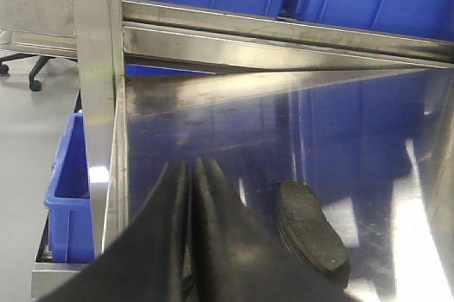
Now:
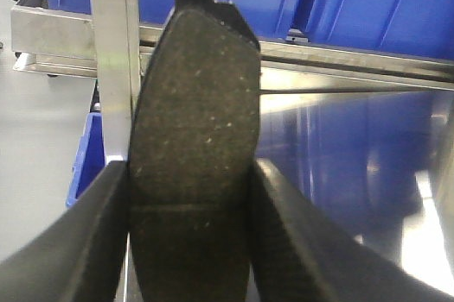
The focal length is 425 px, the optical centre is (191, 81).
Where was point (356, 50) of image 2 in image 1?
[349, 29]
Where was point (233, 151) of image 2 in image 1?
moved
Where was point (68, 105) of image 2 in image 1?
[52, 118]
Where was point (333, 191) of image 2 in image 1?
[334, 155]
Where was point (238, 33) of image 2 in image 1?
moved
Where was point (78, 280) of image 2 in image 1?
on the gripper
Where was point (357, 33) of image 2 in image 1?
[349, 13]
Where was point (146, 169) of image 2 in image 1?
moved
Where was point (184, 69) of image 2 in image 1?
moved
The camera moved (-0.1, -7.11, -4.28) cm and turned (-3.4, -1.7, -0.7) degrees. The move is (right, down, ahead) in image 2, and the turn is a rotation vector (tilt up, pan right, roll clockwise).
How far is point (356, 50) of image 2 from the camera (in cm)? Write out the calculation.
Same point in image 1: (349, 29)
Lens distortion: small
Corrected for the turn = (349, 29) rotated by (3.4, 1.7, 0.7) degrees = (366, 4)
Disparity in y = 4 - 50 = -46 px
Pixels from centre = 4 - 81 = -77 px
Depth = (focal length * move down - pixels from centre * move ahead) / disparity = (425 * (-7.11) - (-77) * (-4.28)) / (-46) = (-3021.75 - 329.56) / (-46) = -3351.31 / (-46) = 72.9 cm
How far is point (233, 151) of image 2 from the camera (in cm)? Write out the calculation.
Same point in image 1: it moved, so can't triangulate
Depth ~ 12.6 cm
